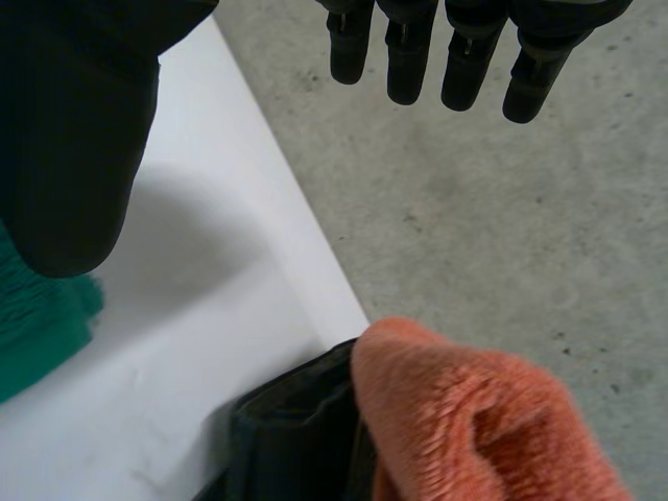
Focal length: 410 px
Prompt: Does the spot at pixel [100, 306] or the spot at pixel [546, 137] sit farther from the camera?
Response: the spot at pixel [546, 137]

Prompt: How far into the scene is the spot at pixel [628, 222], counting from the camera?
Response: 45.6 centimeters

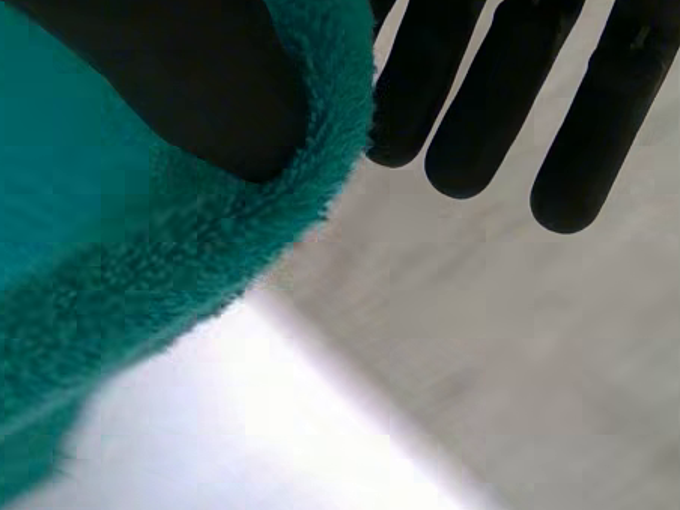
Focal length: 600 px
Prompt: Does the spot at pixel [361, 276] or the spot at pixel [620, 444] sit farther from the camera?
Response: the spot at pixel [361, 276]

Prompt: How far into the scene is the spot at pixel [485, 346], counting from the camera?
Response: 58.6 centimeters

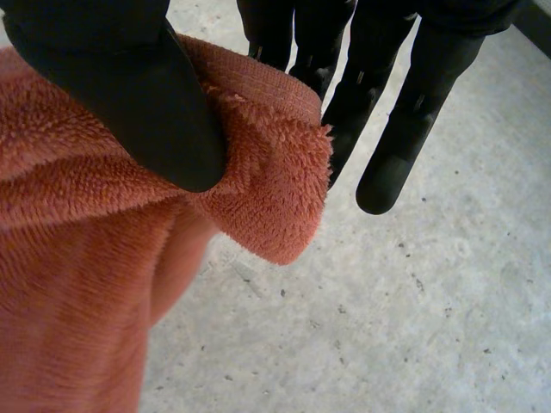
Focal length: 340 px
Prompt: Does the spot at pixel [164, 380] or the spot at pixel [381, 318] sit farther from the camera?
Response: the spot at pixel [381, 318]

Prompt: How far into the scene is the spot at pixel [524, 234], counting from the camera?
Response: 77.1 centimeters

